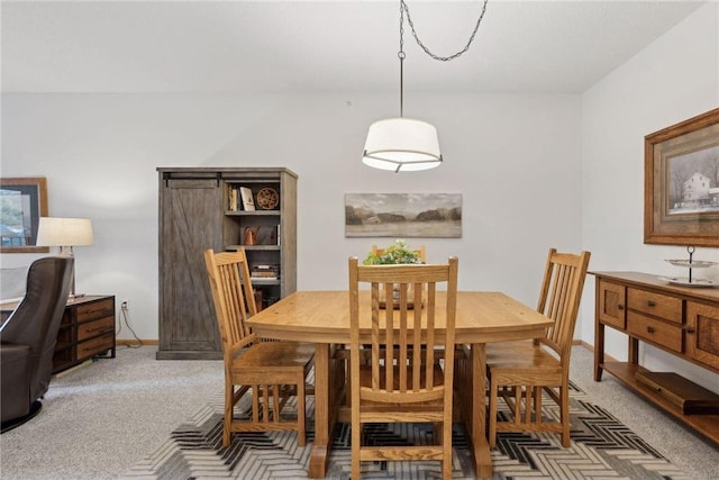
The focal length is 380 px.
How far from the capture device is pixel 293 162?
4105 millimetres

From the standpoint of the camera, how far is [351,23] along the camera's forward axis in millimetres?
2701

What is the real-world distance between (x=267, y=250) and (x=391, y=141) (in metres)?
2.16

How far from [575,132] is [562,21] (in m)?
1.66

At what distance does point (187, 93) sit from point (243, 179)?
133 centimetres

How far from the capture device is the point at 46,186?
4.11 meters

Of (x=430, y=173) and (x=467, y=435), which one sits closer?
(x=467, y=435)

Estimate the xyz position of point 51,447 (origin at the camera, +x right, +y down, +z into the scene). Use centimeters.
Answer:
(-170, 114, 209)

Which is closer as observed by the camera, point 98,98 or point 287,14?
point 287,14

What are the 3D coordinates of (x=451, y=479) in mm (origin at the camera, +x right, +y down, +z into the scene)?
(421, 1100, 1746)

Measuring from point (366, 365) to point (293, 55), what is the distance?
8.48ft

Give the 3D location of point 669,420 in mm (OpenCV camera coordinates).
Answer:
(1916, 1120, 2352)

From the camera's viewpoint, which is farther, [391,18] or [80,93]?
[80,93]

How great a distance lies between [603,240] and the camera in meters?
3.65

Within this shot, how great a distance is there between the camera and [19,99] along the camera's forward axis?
4.11 meters

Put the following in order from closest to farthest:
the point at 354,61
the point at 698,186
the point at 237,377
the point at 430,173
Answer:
the point at 237,377, the point at 698,186, the point at 354,61, the point at 430,173

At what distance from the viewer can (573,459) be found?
1945 mm

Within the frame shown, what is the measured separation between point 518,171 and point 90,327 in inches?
175

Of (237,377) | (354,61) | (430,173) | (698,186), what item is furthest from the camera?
(430,173)

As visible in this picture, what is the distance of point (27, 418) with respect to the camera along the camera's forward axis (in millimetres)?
2406

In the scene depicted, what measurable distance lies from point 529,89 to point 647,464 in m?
3.36

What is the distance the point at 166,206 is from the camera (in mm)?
3566

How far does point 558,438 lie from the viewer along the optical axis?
6.98 ft
